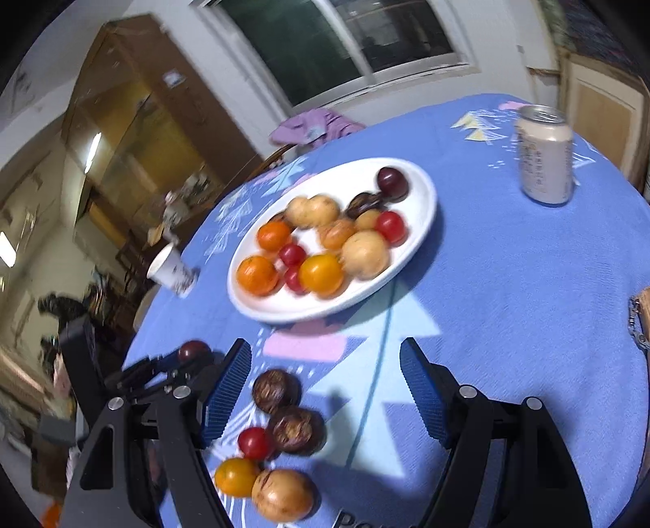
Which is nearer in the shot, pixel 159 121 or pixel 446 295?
pixel 446 295

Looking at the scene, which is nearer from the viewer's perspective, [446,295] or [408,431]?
[408,431]

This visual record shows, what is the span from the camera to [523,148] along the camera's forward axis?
15.5 cm

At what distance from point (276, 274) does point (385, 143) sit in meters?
0.318

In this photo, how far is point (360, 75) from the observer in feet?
3.423

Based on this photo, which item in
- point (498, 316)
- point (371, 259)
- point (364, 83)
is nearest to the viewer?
point (498, 316)

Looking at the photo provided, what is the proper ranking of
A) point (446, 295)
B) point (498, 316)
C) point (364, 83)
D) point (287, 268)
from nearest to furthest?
1. point (498, 316)
2. point (446, 295)
3. point (287, 268)
4. point (364, 83)

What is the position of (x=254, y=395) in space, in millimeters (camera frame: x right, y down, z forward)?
(-59, 98, 185)

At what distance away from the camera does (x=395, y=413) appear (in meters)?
0.145

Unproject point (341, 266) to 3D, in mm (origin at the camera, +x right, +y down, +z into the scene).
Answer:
(13, -9, 217)

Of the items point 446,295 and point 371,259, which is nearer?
point 446,295

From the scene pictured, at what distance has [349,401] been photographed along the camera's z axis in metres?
0.167

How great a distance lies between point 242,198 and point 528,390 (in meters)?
0.664

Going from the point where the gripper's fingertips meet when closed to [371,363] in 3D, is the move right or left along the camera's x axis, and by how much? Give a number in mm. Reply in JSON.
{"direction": "right", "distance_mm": 33}

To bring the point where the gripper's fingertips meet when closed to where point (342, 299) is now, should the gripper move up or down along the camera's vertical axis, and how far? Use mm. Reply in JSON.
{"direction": "up", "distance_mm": 20}

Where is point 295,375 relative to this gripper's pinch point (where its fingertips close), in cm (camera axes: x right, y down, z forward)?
(-2.8, 4.9, 7.5)

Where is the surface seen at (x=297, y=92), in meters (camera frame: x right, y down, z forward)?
(-0.176, -1.110, 1.203)

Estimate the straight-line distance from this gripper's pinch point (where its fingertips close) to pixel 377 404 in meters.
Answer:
0.067

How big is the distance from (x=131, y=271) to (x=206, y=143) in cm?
134.3

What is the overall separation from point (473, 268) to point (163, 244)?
1.725m

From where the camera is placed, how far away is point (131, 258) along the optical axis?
5.059ft

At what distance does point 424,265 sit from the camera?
0.210 meters

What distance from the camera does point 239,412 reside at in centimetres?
20.4

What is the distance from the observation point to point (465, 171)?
0.259 m

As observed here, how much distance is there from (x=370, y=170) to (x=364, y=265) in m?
0.175

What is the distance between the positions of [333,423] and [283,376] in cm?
5.4

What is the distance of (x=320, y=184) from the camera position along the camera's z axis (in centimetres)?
35.7
